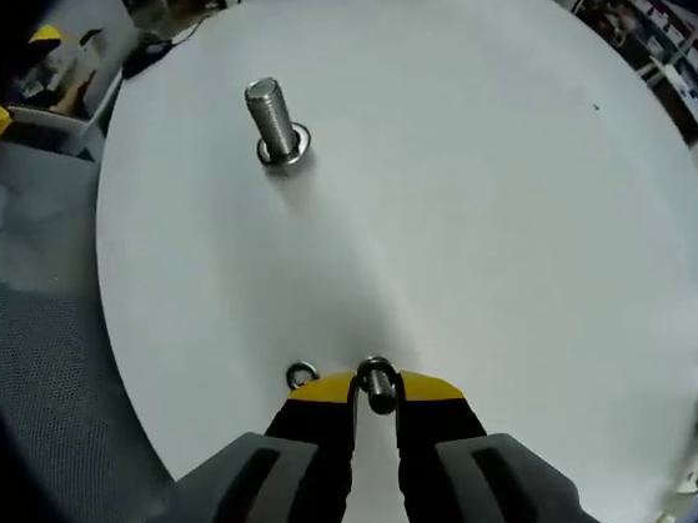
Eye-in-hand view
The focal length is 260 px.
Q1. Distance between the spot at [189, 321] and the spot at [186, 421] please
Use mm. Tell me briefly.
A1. Roughly 73 mm.

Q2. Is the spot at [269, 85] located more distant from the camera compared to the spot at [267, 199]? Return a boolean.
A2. False

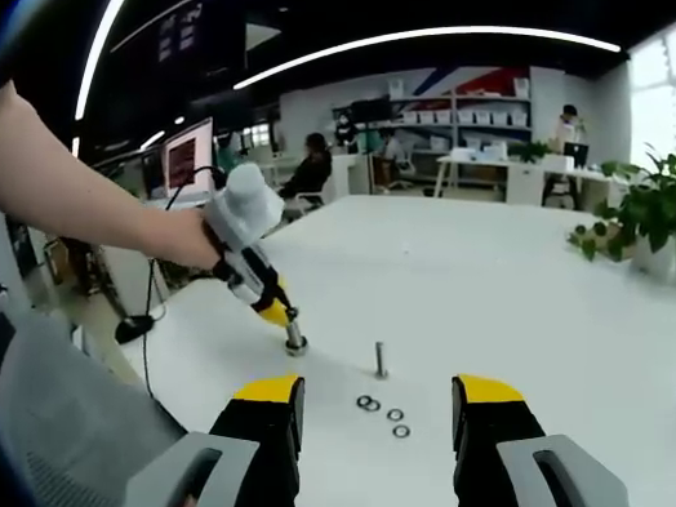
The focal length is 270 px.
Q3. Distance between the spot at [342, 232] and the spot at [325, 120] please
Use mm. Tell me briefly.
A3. Roughly 5787 mm.

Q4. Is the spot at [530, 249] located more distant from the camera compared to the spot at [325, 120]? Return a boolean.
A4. False

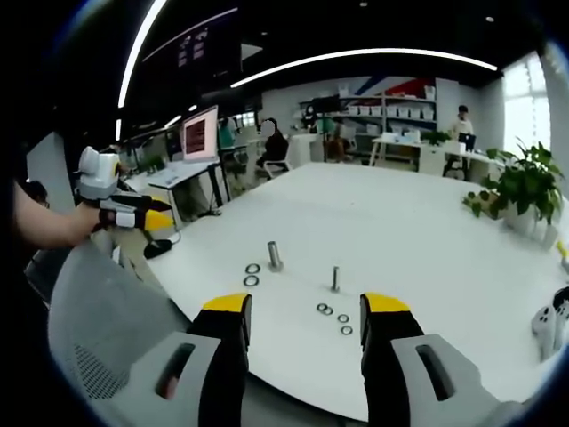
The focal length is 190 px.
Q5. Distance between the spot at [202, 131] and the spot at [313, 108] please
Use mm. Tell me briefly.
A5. Roughly 3825 mm.

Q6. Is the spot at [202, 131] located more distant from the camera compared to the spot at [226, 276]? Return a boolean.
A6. True

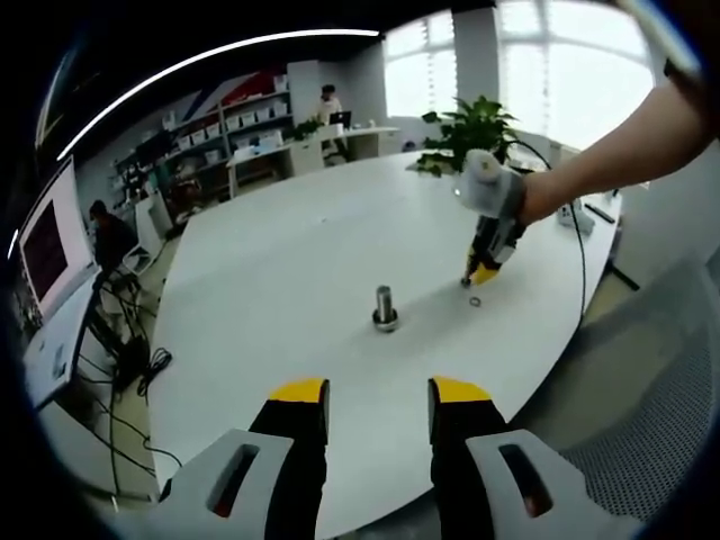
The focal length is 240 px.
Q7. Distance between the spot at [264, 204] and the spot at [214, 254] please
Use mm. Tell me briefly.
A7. Roughly 323 mm.

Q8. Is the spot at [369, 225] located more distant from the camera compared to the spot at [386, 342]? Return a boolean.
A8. True

